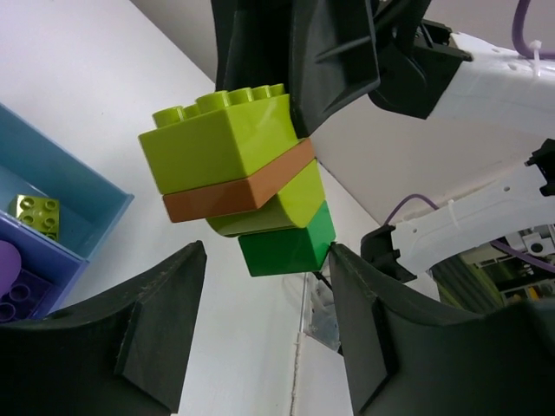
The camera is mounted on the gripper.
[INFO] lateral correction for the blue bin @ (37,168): left
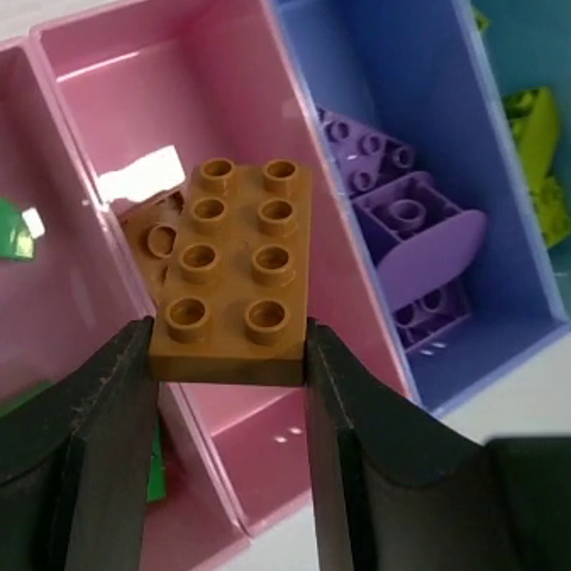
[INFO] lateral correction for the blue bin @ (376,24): right
